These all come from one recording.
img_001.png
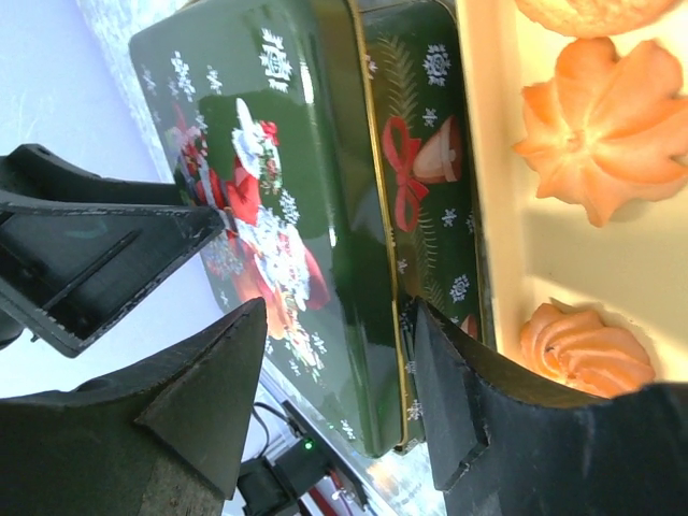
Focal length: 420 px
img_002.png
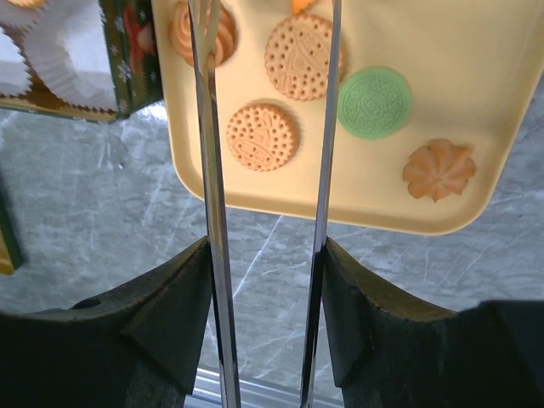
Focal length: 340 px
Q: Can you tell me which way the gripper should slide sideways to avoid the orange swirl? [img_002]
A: right
